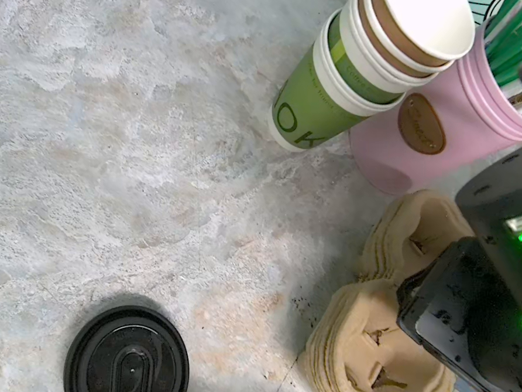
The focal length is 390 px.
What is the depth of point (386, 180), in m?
0.438
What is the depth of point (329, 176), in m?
0.429
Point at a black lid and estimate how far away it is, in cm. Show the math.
Location: (126, 376)
Endpoints: (64, 375), (188, 375)
Size in the image = 188 - 64 = 124 px
True size ≈ 8.6 cm
Depth = focal length · true size / size in the image = 390 · 8.6 / 124 = 27.0 cm
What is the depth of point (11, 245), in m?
0.293
